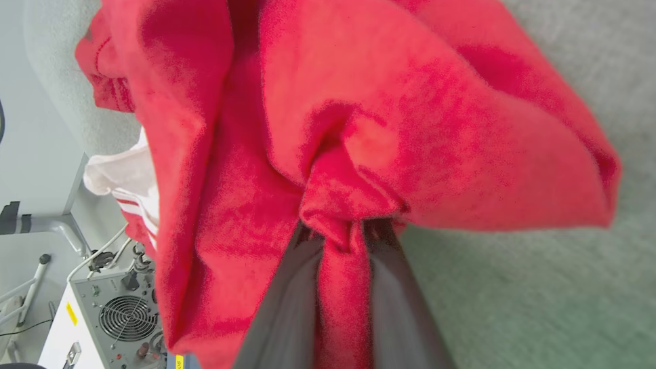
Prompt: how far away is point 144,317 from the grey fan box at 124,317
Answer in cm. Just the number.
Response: 4.0

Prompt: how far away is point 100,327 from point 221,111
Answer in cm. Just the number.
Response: 82.4

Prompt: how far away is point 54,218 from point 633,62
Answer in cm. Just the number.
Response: 131.2

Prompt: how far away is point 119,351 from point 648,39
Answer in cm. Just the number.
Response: 87.9

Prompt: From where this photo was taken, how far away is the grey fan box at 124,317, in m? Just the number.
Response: 0.758

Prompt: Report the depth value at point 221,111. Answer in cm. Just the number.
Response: 10.1

